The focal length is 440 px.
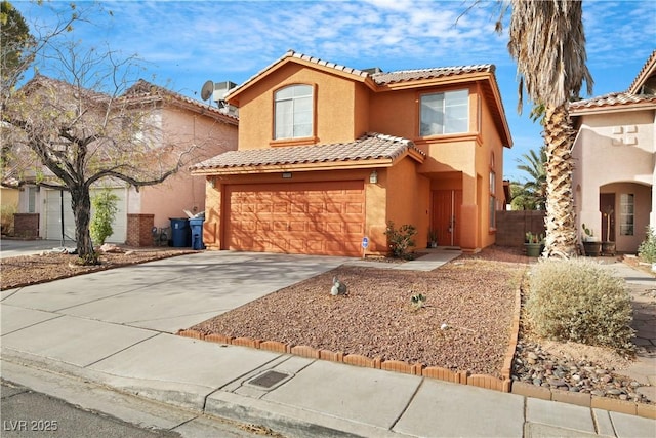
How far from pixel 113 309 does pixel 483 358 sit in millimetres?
6138

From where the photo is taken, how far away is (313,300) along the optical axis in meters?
7.62

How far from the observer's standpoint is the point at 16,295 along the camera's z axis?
28.7ft

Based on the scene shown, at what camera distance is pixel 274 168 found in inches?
553

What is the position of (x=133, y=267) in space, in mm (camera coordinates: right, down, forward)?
(-5188, 1287, 11766)

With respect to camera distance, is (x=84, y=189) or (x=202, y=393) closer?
(x=202, y=393)

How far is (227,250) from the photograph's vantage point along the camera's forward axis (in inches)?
605

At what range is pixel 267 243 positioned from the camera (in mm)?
14812

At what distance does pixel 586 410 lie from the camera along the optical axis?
4.02m

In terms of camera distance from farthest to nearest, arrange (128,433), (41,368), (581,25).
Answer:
1. (581,25)
2. (41,368)
3. (128,433)

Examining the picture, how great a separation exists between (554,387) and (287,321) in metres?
3.59

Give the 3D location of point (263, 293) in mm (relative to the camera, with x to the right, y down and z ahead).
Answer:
(-1218, 1423, 8375)

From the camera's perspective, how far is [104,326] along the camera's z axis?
680 cm

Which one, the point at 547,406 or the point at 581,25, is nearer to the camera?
the point at 547,406

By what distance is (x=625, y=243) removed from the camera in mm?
16422

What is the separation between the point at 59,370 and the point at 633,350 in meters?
6.94

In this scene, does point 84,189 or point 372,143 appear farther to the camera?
point 372,143

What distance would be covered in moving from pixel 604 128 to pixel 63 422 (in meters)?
17.1

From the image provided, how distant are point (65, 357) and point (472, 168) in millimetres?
12723

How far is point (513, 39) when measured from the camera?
10.2m

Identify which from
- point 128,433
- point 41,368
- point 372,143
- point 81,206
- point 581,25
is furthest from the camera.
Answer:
point 372,143

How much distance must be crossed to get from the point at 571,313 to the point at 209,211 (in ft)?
41.7

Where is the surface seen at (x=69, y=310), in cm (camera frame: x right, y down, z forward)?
(-452, 159, 770)
